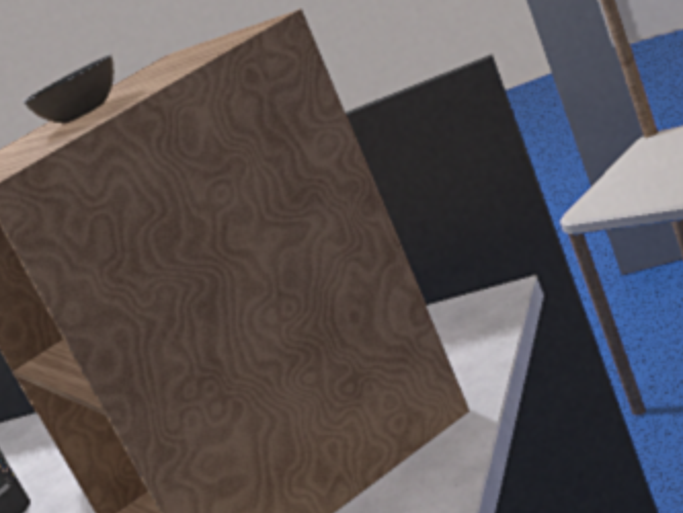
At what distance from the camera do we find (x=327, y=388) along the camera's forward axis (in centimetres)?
98.2

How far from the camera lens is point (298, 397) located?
0.96m

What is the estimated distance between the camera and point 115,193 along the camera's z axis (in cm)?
86.2

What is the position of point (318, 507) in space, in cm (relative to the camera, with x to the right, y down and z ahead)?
(-1.8, 23.1, 98.2)

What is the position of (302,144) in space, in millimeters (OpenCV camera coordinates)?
(-35, -97, 958)

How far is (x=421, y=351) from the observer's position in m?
1.04

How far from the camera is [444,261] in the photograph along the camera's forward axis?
57.96 inches

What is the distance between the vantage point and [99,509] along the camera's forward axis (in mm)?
1141

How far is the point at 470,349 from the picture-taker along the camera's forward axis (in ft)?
3.94

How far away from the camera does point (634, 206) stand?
7.098ft

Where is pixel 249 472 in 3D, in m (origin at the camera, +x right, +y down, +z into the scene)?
(-0.079, 0.191, 0.939)

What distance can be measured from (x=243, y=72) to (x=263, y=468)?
1.126 feet

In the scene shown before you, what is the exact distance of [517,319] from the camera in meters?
1.23
